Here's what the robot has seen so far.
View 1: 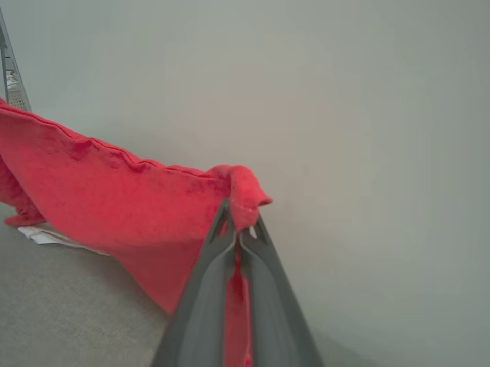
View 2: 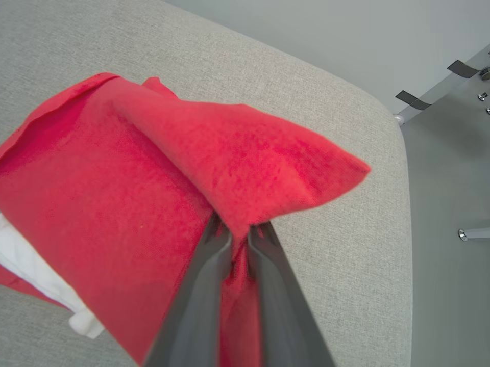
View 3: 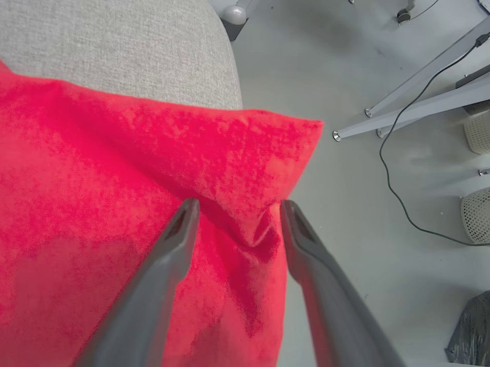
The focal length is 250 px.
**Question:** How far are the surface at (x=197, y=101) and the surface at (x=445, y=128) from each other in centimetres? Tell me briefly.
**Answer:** They're about 145 centimetres apart.

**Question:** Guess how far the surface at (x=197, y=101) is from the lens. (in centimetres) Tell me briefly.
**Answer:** The depth is 21 centimetres.

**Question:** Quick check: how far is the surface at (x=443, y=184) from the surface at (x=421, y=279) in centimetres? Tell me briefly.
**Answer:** Best guess: 46 centimetres.

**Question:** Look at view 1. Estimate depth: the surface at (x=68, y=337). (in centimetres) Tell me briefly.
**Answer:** Roughly 24 centimetres from the viewpoint.

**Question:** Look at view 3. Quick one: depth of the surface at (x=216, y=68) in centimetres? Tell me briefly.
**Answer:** Roughly 24 centimetres from the viewpoint.

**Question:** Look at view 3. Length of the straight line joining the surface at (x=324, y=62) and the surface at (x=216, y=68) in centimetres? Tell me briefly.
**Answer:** I get 87 centimetres.

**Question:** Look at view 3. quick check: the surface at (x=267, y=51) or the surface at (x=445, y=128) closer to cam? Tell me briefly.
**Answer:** The surface at (x=267, y=51) is nearer the lens.

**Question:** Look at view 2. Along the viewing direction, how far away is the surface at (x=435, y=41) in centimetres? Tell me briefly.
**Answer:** Maybe 42 centimetres.

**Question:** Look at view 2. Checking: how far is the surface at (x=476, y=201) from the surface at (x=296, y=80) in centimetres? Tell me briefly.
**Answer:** I'd say 99 centimetres.

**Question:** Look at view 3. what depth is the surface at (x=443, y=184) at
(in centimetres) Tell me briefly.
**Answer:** 113 centimetres or so.

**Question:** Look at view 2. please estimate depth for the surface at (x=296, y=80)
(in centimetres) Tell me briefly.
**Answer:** Roughly 34 centimetres from the viewpoint.

